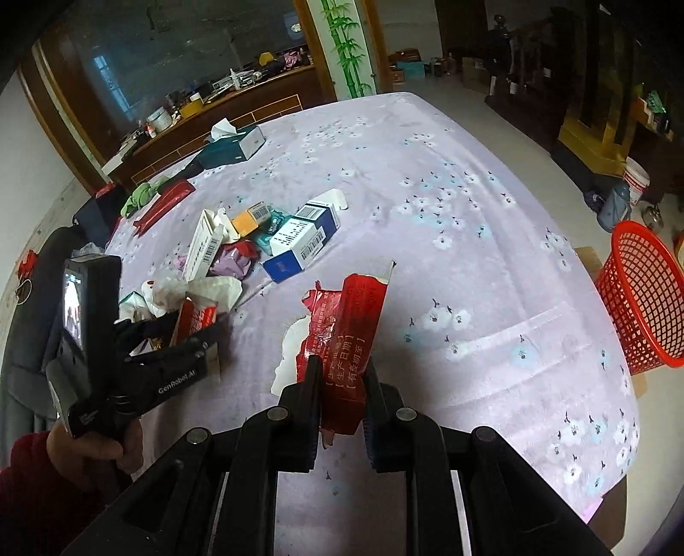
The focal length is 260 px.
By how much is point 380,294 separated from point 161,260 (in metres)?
0.42

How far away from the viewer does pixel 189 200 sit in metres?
0.47

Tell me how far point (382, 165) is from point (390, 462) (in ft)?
1.27

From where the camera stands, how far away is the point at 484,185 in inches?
11.36

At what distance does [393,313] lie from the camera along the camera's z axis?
0.23m

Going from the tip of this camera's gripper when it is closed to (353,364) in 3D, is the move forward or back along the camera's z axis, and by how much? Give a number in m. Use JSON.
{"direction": "back", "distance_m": 0.025}

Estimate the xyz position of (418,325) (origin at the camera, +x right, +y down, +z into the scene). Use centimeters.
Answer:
(7.0, 2.6, 21.9)

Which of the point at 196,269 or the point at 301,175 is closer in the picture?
the point at 196,269

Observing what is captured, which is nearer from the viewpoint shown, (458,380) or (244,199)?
(458,380)

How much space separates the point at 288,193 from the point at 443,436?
38.0 centimetres

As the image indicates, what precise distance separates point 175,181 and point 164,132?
0.64 m

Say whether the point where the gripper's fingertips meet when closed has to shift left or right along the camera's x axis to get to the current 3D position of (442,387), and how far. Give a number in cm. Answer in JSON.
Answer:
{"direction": "right", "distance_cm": 8.1}

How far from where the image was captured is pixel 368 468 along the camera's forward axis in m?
0.17

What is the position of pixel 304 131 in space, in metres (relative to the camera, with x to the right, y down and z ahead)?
(-0.074, -0.373, 0.511)

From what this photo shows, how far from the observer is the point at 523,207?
0.826ft

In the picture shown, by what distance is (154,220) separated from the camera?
466 millimetres

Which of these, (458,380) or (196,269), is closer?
(458,380)

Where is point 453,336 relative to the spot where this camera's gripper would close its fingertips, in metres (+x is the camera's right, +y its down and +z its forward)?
(0.097, -0.002, 0.076)

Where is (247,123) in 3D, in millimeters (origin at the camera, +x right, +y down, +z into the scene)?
(-381, -730, 896)

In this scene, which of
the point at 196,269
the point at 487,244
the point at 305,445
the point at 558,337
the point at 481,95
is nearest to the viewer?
the point at 305,445

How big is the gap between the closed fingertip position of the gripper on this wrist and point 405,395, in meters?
0.09

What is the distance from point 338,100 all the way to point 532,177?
1381 millimetres

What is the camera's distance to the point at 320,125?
0.51 m

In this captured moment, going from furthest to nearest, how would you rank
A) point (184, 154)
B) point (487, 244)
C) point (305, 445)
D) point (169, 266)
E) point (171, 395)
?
point (184, 154) > point (169, 266) > point (487, 244) > point (171, 395) > point (305, 445)

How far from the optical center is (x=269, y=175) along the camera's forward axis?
0.42 m

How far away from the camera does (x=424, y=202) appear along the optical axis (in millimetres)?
298

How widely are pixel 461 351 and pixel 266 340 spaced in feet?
0.59
